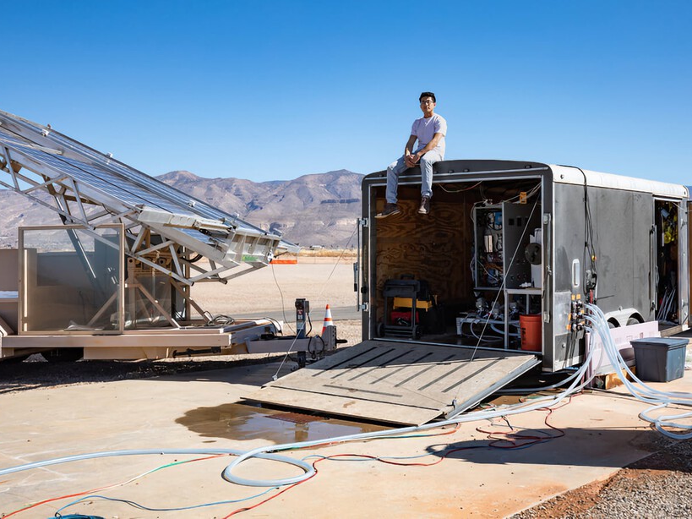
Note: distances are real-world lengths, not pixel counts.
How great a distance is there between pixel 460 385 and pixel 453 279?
423 cm

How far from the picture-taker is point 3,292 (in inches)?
435

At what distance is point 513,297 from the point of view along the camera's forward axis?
10844mm

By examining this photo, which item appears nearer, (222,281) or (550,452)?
(550,452)

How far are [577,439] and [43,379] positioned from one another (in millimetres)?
7925

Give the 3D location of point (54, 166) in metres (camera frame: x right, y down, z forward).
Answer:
(-4.08, -1.31, 10.75)

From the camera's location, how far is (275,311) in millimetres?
21954

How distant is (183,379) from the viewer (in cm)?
1108

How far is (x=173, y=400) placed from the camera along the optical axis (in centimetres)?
947

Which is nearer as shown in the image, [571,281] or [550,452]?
[550,452]

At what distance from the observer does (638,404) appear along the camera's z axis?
8.84 meters

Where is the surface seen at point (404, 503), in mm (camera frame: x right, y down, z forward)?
(417, 1739, 5405)

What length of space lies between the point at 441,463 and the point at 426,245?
6068 millimetres

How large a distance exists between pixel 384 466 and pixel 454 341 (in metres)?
4.94

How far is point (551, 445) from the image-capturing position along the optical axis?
274 inches

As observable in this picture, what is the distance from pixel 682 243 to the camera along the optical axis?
42.2ft

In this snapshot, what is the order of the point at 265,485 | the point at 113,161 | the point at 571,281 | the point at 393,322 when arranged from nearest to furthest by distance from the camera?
1. the point at 265,485
2. the point at 571,281
3. the point at 393,322
4. the point at 113,161

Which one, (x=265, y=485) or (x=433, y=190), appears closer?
(x=265, y=485)

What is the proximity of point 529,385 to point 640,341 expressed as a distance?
1644mm

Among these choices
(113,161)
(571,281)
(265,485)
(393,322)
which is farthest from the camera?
(113,161)

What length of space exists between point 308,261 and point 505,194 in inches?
1773

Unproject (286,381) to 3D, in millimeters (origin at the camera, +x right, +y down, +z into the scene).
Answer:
(-733, 1516, 9445)

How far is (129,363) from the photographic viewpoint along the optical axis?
12910mm
